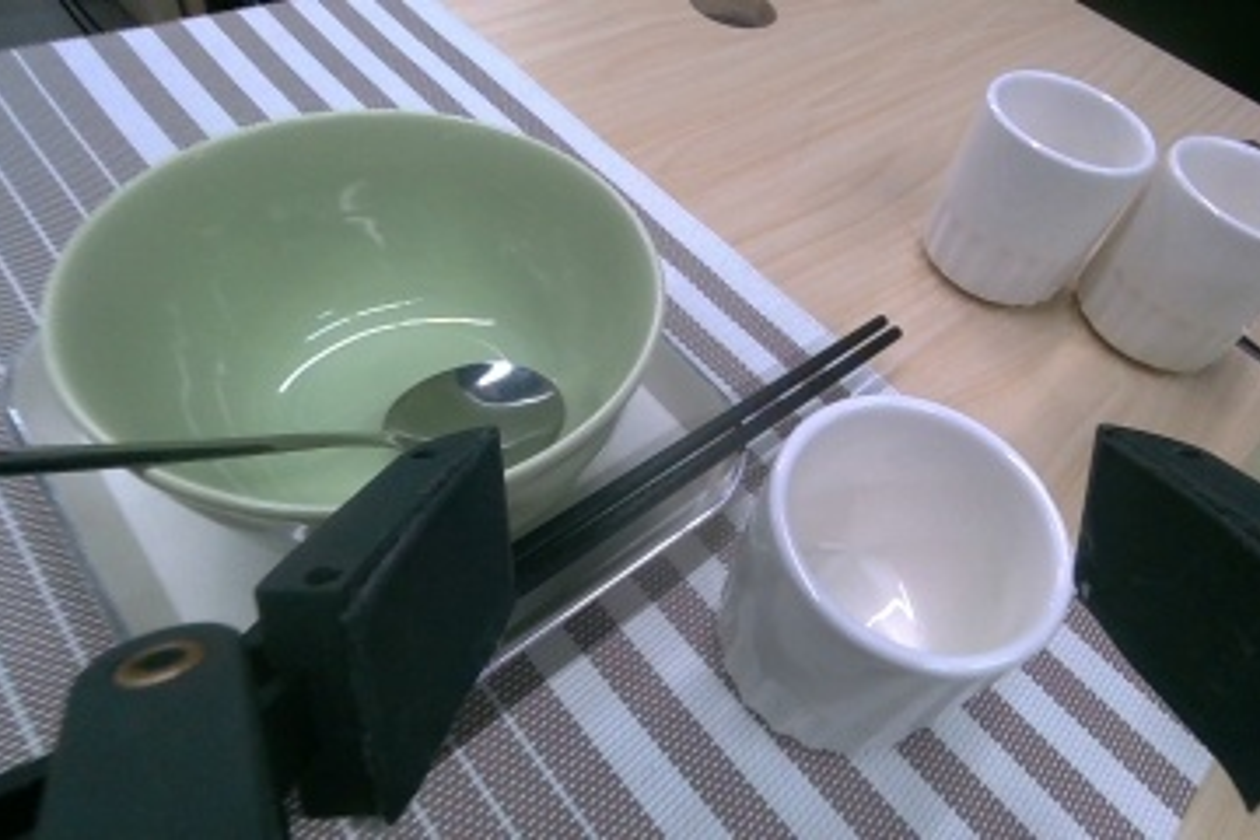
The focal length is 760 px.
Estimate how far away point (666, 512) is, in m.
0.22
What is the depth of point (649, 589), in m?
0.21
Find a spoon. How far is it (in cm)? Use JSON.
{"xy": [495, 393], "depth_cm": 20.7}
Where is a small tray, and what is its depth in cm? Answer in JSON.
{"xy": [176, 568], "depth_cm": 18.4}
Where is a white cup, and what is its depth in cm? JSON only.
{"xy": [897, 586], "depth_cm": 20.2}
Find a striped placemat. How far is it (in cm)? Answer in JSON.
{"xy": [610, 743], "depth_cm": 18.0}
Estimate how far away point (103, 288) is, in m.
0.15
